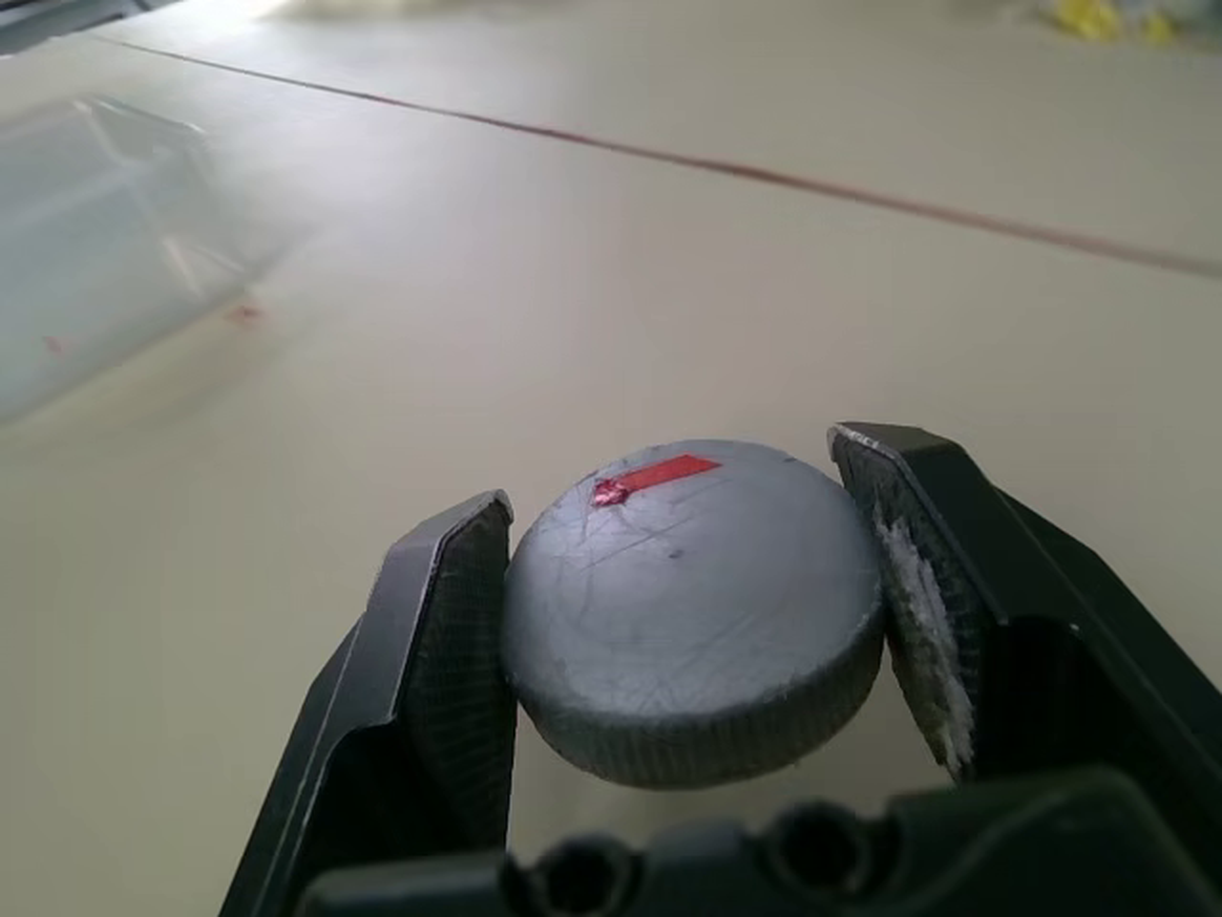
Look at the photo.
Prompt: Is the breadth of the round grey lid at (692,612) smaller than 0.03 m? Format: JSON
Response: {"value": false}

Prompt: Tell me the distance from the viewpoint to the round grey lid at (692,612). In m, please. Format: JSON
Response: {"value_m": 0.077}

